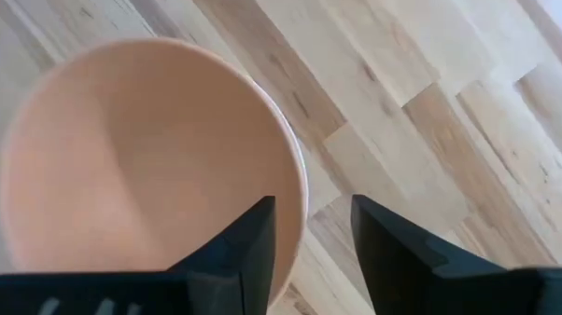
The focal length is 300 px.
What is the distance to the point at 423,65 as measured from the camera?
0.271 m

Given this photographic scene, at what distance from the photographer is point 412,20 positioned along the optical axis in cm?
26.9

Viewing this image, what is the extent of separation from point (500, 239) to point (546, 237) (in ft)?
0.137

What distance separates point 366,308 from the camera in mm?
289

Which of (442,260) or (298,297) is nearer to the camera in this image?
(442,260)

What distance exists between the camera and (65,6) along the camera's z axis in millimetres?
286

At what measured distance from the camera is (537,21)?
263 mm

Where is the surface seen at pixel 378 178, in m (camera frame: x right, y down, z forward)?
(0.091, 0.020, 0.280)

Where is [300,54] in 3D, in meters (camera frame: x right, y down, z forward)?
(0.018, -0.095, 0.277)

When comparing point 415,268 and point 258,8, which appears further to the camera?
point 258,8

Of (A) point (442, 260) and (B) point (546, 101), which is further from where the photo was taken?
(B) point (546, 101)

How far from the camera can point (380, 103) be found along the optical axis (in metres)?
0.276

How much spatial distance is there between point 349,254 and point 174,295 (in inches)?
10.76

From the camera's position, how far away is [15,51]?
0.292 meters

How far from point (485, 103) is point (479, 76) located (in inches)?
1.00

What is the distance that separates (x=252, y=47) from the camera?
279 millimetres

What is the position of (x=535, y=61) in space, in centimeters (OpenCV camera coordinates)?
(23.0, -8.7, 26.5)

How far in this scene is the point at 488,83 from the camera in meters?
0.269

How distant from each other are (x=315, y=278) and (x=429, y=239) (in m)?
0.239

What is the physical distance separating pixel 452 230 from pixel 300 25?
23.8 centimetres

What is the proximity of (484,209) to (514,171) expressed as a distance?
1.72 inches
